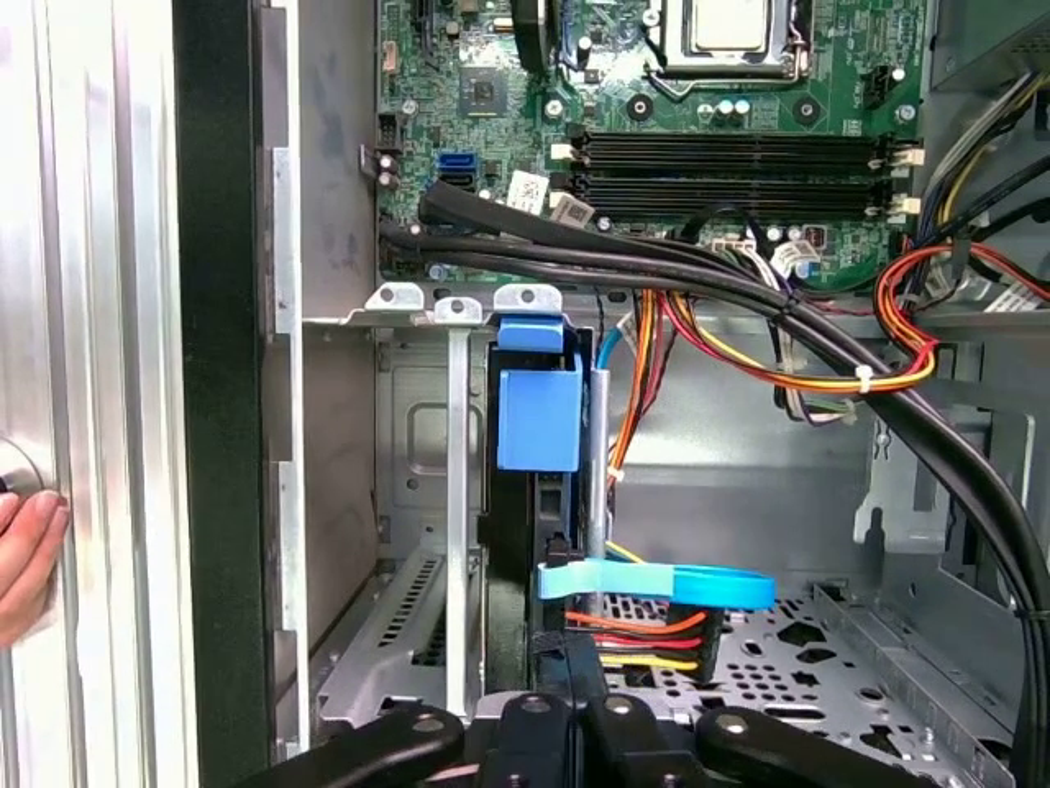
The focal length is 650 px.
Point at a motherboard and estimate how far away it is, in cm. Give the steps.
Position in the image: (650, 114)
Edges: (378, 144), (917, 144)
Span in the image = 917 - 378 = 539 px
Actual span: about 23.6 cm
Depth = focal length * actual span / span in the image = 650 * 23.6 / 539 = 28.5 cm
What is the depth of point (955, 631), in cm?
25.6
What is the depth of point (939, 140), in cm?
29.7
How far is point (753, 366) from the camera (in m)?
0.229
